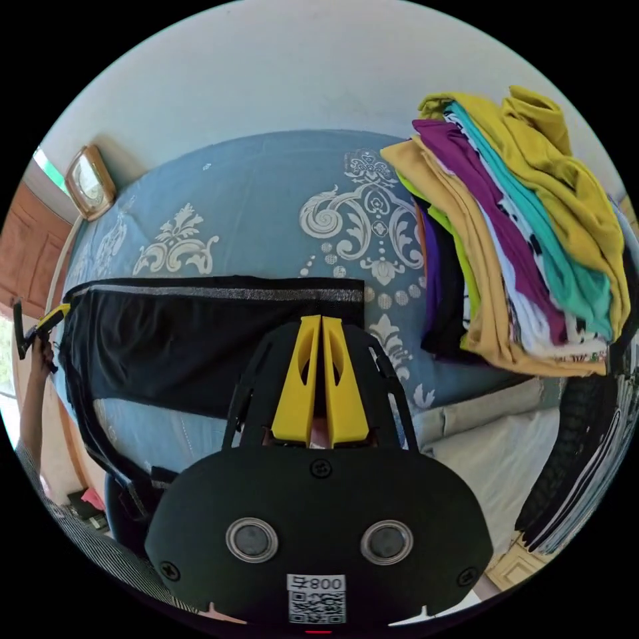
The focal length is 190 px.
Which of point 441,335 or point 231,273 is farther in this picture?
point 231,273

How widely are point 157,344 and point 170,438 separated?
0.473 feet

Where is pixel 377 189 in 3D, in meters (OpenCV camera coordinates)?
(0.097, -0.222, 0.250)

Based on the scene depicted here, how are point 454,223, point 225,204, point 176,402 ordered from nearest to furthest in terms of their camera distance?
point 454,223 < point 176,402 < point 225,204

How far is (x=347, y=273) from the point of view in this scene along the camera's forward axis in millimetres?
225

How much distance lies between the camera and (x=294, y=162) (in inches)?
10.78

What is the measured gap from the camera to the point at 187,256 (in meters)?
0.251

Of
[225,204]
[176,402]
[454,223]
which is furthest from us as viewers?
[225,204]

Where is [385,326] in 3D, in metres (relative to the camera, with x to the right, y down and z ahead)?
(0.077, 0.001, 0.209)

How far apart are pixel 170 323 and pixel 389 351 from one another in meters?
0.302

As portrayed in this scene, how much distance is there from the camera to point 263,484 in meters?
0.040

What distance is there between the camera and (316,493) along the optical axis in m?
0.039

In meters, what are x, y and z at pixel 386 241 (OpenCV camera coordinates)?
(0.092, -0.114, 0.231)

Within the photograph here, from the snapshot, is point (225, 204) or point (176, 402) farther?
point (225, 204)

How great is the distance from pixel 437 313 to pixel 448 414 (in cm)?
10.3

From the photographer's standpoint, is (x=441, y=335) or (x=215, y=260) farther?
(x=215, y=260)

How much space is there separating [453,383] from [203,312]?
13.15 inches

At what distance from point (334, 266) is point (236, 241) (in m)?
0.151

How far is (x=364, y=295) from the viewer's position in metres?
0.217

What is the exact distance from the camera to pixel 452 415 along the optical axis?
149 mm

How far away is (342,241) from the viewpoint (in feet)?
0.767

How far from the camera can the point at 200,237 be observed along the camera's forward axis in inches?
10.05

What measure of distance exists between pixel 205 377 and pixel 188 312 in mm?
94
